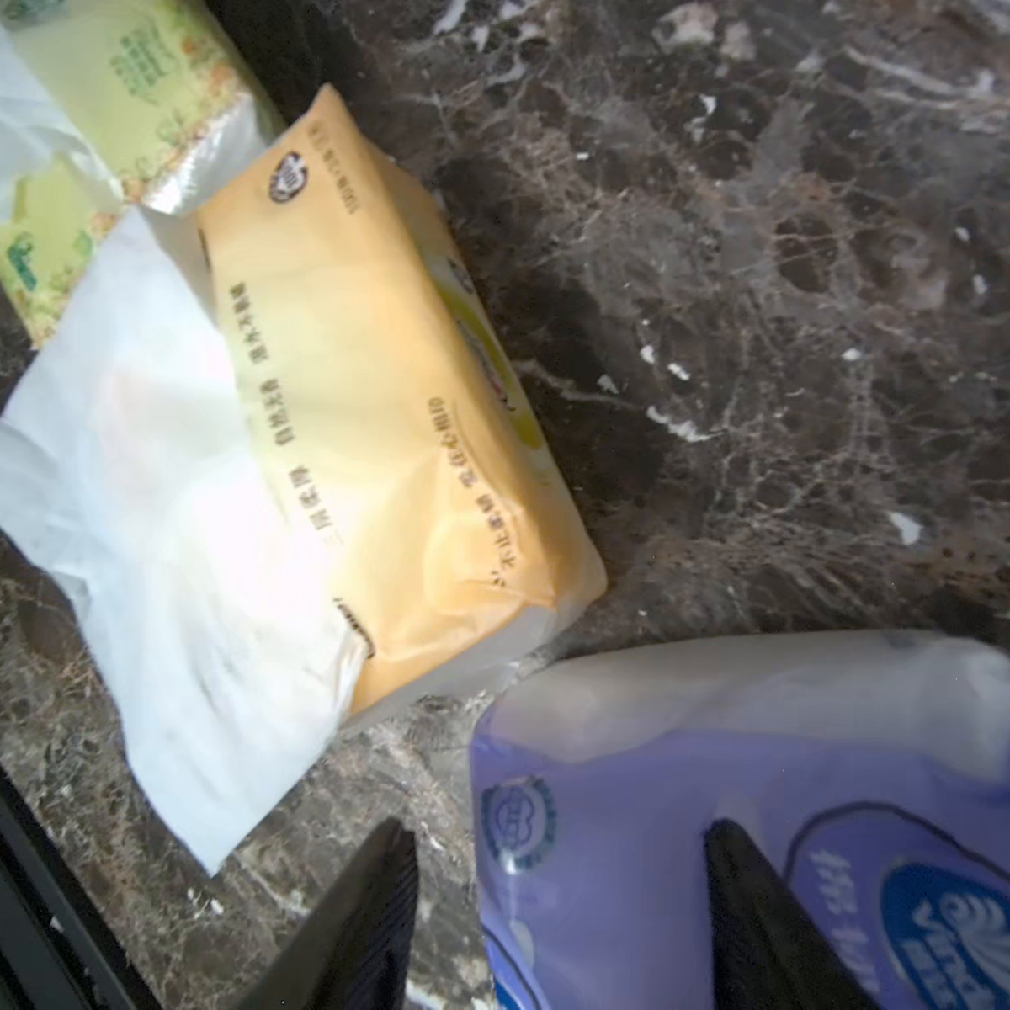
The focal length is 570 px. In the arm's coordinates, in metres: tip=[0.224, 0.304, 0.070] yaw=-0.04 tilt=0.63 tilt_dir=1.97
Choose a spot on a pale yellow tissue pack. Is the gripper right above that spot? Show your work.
Pale yellow tissue pack: at (401, 450)
Where the gripper would land: (617, 745)
Gap right in the image: about -0.030 m
Gap up in the image: about 0.063 m
Image right, in the arm's axes = (cos(yaw), sin(yaw)) = (cos(-0.04), sin(-0.04)) = (0.999, -0.040)
Image up, in the arm's axes = (-sin(yaw), cos(yaw)) = (0.040, 0.999)
Move = gap right * image right + gap up * image up = -0.030 * (0.999, -0.040) + 0.063 * (0.040, 0.999) = (-0.027, 0.064) m
Goal = tip + move = (0.224, 0.304) + (-0.027, 0.064) = (0.197, 0.368) m
Distance to move = sqrt((-0.027)^2 + 0.064^2) = 0.069 m
Lined up (within 0.02 m)? 0.069 >= 0.02, so no
